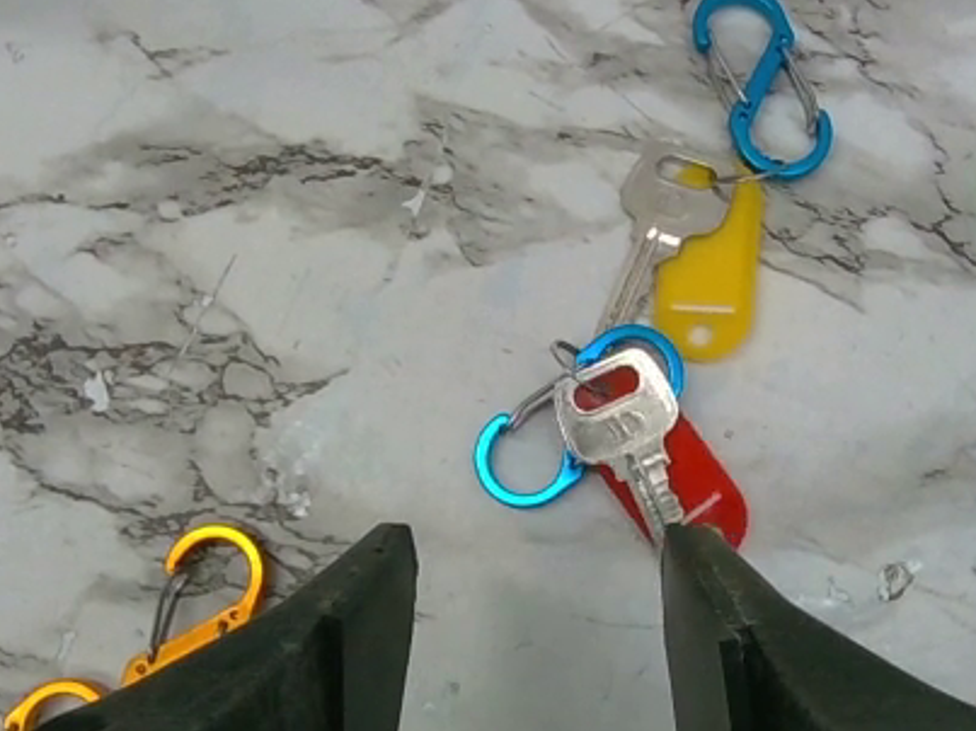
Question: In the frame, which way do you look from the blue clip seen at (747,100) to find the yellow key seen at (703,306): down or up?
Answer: Down

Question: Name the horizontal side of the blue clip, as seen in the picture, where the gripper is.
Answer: Left

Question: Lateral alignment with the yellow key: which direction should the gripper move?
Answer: Right

